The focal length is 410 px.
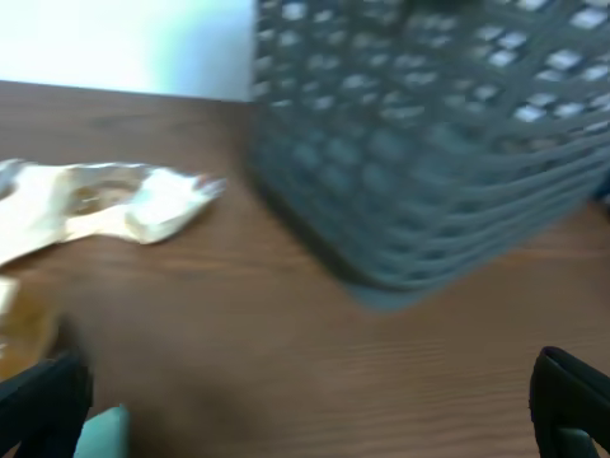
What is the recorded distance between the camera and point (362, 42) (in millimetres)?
250

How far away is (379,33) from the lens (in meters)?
0.24

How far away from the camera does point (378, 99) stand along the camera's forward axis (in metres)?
0.25

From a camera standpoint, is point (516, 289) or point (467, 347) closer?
point (467, 347)

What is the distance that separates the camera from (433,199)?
25.3cm

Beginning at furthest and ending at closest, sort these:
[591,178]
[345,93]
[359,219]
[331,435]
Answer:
1. [591,178]
2. [359,219]
3. [345,93]
4. [331,435]

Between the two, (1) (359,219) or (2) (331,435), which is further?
(1) (359,219)

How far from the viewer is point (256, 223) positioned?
39.1 centimetres

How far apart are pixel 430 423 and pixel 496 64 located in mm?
218

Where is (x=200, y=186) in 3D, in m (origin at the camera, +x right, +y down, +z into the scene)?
(-0.094, -0.038, 0.368)

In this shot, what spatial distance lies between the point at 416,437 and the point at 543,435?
193 mm

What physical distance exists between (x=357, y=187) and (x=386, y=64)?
0.276 ft

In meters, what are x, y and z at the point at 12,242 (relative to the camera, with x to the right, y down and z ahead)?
(-0.198, 0.009, 0.268)

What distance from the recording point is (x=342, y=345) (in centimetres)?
30.5

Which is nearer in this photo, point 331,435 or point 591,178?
point 331,435

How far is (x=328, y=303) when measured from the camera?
0.33 m

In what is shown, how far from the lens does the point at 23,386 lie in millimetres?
72

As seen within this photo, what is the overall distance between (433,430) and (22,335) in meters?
0.25

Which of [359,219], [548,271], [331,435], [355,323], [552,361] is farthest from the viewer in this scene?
[548,271]

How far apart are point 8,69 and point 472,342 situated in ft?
1.98

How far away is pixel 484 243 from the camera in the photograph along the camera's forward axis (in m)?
0.35

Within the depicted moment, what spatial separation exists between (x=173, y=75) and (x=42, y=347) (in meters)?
0.44

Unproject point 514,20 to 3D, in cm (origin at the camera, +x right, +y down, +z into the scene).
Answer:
(9.2, -9.1, 18.4)
